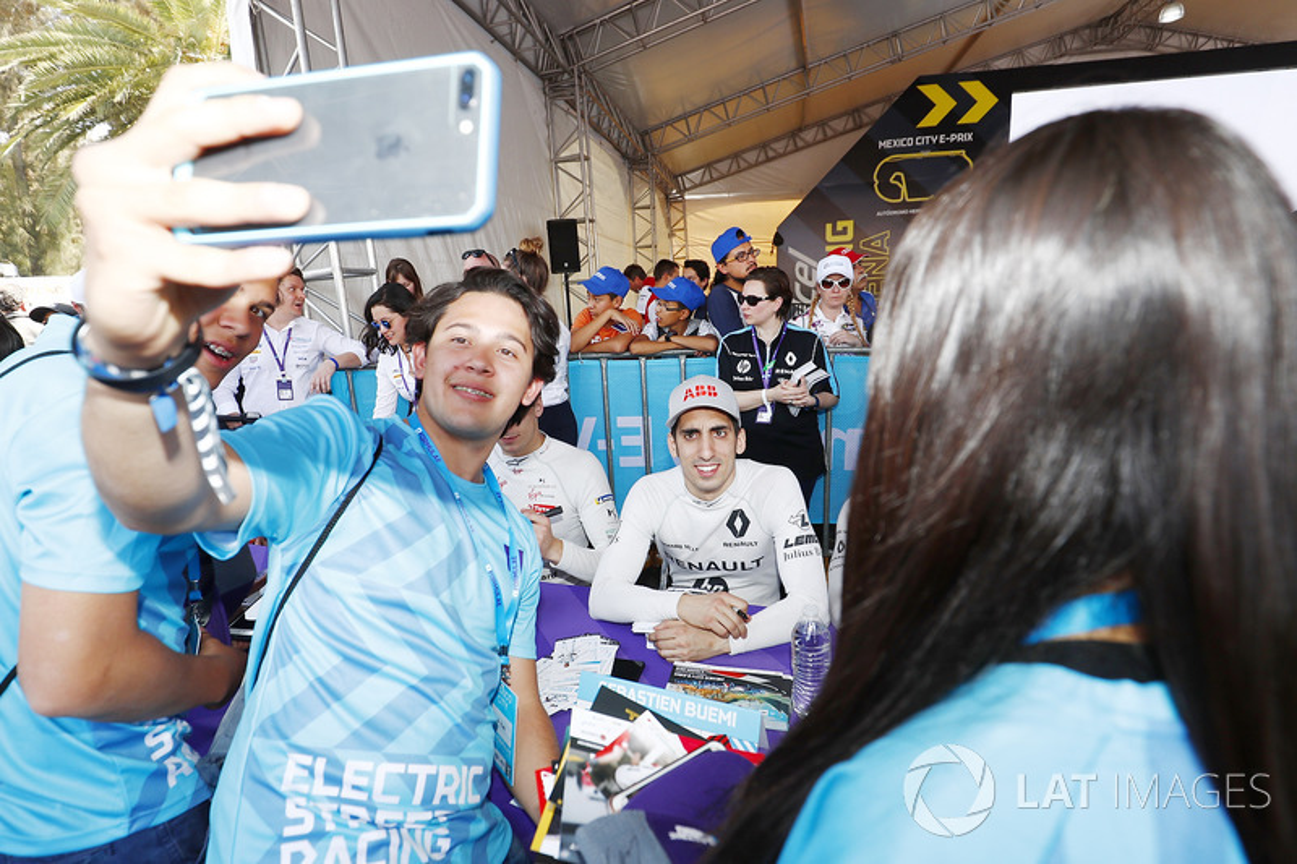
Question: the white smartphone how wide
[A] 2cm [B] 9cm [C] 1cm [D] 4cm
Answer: [B]

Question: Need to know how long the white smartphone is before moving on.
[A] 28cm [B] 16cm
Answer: [B]

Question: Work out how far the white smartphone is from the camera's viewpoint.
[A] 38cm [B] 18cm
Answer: [A]

